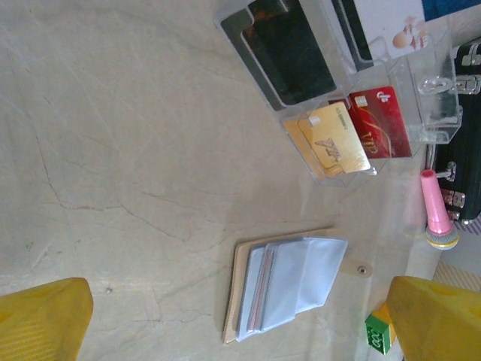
which object is closer to the fingertips, the dark card at pixel 289,53 or the holder at pixel 289,286? just the name please.
The dark card
The red card at pixel 381,131 stays where it is. Does the holder at pixel 289,286 need to be moved left or right to reach it?
Right
Is rightward gripper motion going to take it toward the gold credit card at pixel 337,139?
Yes
